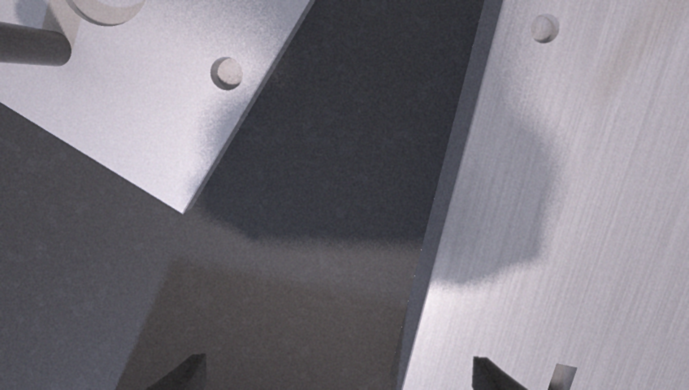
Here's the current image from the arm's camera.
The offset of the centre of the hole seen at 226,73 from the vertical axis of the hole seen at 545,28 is 11 cm.
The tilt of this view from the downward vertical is 12°.
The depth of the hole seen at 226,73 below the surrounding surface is 1 cm.
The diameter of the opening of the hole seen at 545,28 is 1 cm.
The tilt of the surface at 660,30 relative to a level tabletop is 0°.
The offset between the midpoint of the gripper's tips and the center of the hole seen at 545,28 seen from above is 11 cm.
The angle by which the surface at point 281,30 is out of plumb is 90°.
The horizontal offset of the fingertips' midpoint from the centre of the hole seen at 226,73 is 9 cm.
